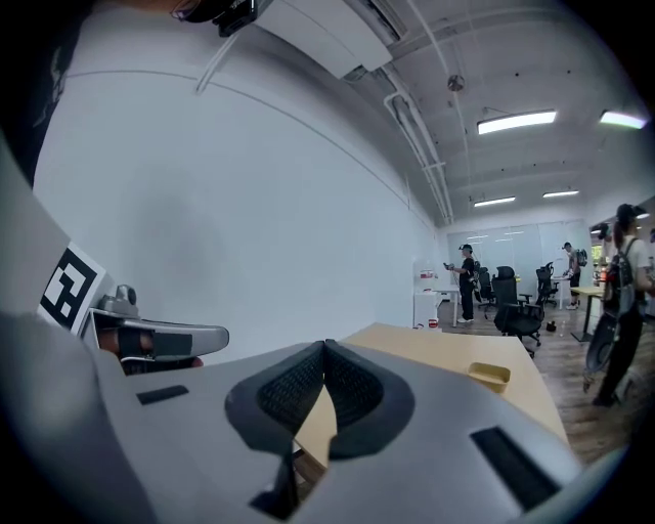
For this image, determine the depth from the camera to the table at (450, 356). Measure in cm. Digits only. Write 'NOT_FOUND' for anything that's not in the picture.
53.4

